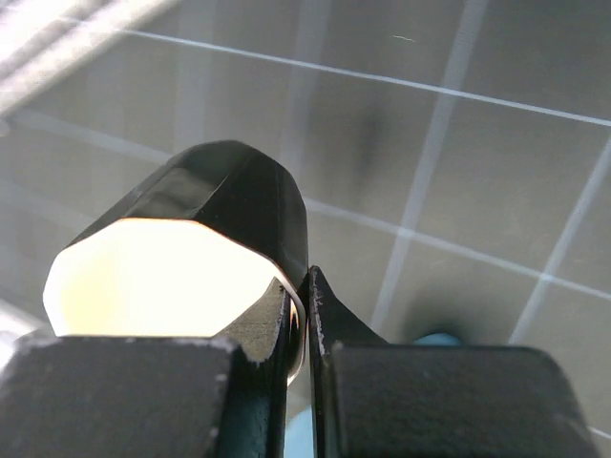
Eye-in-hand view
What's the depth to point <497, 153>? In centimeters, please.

About 25.6 centimeters.

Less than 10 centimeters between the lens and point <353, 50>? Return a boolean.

False

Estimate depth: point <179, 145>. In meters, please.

About 0.355 meters.

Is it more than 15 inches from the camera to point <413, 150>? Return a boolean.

False

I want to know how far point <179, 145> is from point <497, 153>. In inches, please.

About 10.8 inches.

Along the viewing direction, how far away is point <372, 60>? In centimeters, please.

About 26.8 centimeters.

